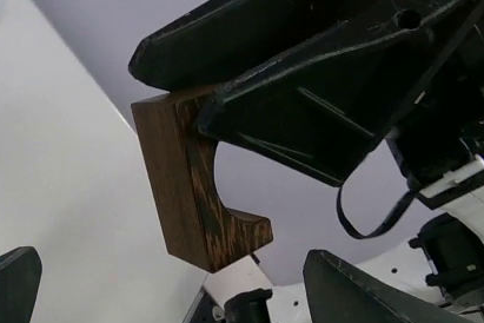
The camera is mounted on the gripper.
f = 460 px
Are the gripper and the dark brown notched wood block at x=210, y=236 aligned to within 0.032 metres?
Yep

